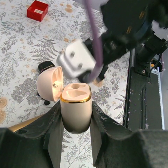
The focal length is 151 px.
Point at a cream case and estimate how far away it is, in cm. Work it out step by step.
Position in the image: (75, 112)
Endpoints: (47, 69), (89, 123)
Size in pixels = sqrt((89 - 47)**2 + (123 - 69)**2) = 68 px
Actual size ~ 4.8 cm
Depth = focal length * actual size / size in pixels = 151 * 4.8 / 68 = 10.7 cm
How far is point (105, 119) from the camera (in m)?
0.096
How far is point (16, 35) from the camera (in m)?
0.565
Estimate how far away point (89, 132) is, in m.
0.421
